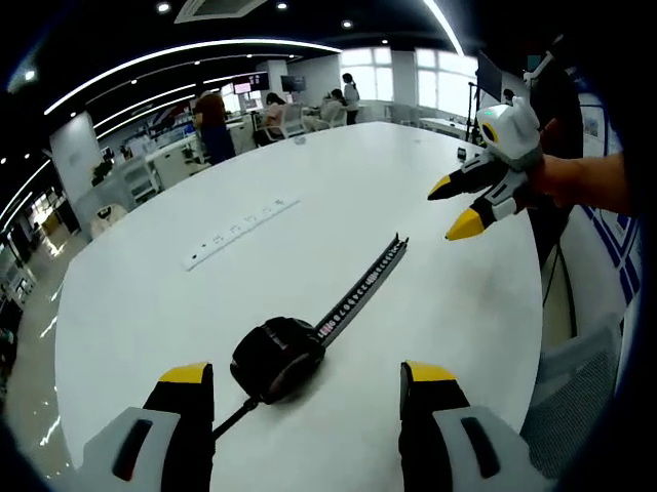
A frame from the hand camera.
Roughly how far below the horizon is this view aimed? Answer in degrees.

about 40°

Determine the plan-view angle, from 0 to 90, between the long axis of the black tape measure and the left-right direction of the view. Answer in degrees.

about 49°

